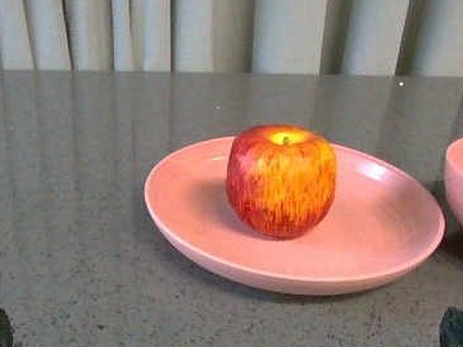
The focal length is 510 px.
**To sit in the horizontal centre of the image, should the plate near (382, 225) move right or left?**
left

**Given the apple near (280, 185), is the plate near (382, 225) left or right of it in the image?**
right

